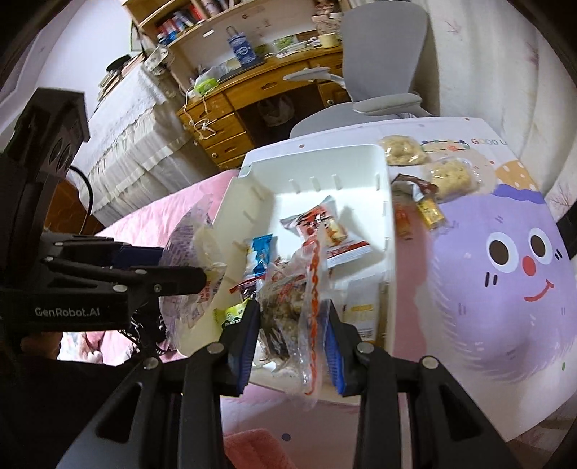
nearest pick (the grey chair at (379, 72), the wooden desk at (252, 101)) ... the grey chair
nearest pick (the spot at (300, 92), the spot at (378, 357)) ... the spot at (378, 357)
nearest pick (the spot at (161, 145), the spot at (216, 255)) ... the spot at (216, 255)
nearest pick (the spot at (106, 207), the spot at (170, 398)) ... the spot at (170, 398)
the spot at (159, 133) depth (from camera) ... 105.8 centimetres
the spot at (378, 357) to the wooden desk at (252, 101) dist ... 130.9 centimetres
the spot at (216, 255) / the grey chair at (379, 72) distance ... 85.9 centimetres
